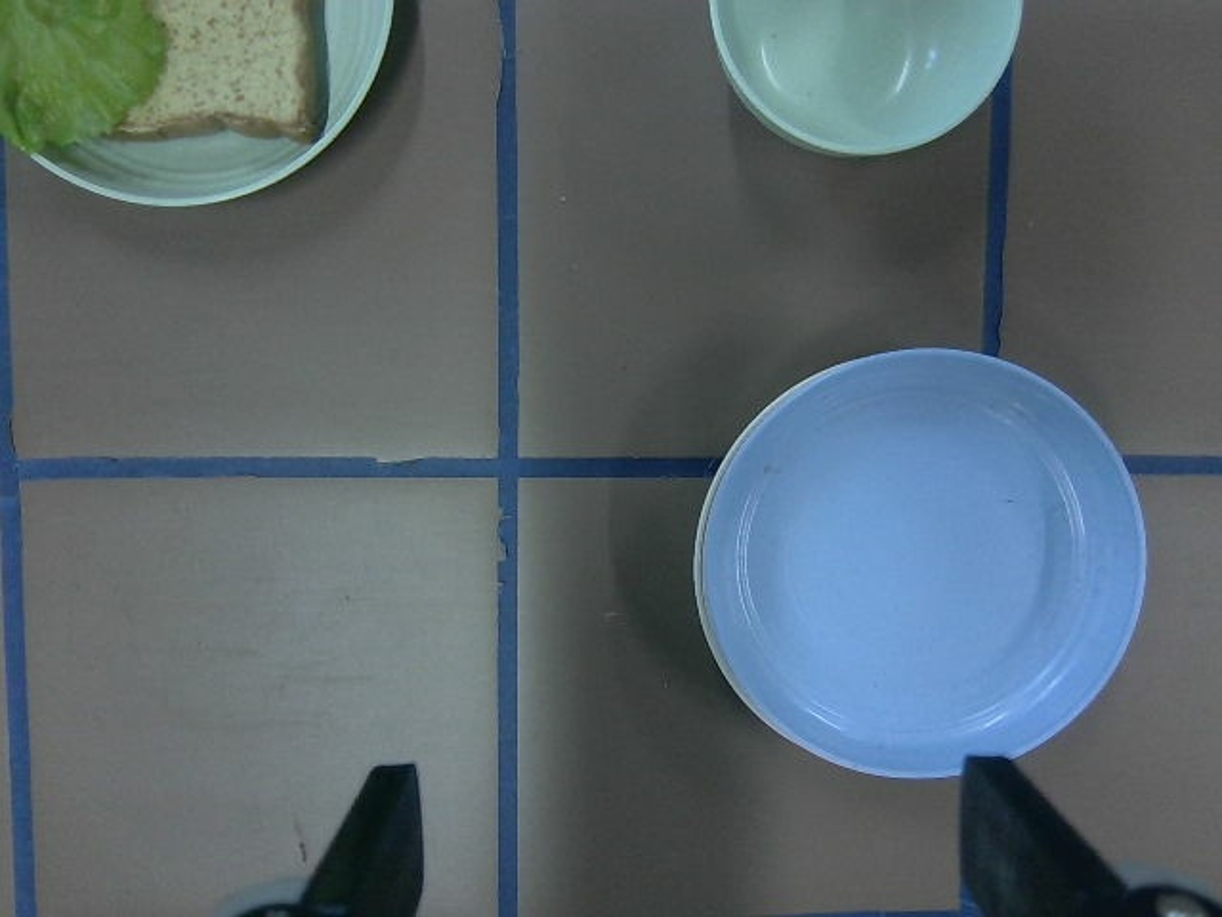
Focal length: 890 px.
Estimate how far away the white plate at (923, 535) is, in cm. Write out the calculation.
True size ~ 21.4 cm
Edge pixels: (695, 563), (1144, 563)
Apparent size = 1144 - 695 = 449 px
Depth = focal length * true size / apparent size = 890 * 21.4 / 449 = 42.4 cm
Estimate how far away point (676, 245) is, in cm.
44.4
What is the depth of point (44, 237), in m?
0.43
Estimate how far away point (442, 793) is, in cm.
46.3
